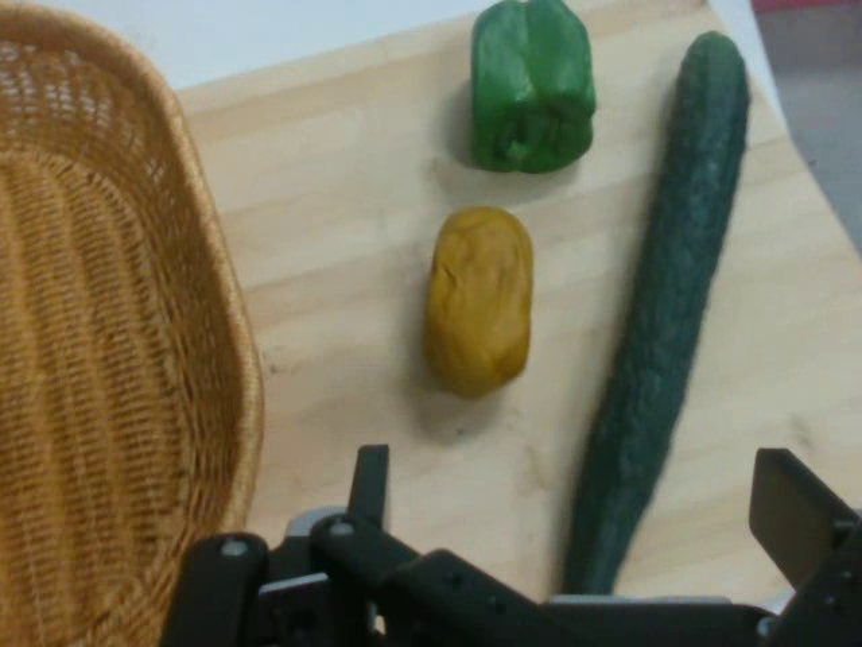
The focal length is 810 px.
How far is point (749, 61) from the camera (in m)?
0.479
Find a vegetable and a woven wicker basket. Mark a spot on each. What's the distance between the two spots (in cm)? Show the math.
Vegetable: at (534, 95), depth ~ 39.4 cm
Woven wicker basket: at (129, 374), depth ~ 39.8 cm
Gap in the image plane ~ 23.8 cm
Depth gap = 39.8 - 39.4 = 0.4 cm
Straight-line distance = sqrt(gap in the image plane**2 + depth gap**2) = sqrt(23.8**2 + 0.4**2) = 23.8 cm
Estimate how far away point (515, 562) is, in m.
0.361
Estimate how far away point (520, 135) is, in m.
0.413
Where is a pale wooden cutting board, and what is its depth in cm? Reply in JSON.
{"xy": [333, 151], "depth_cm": 45.7}
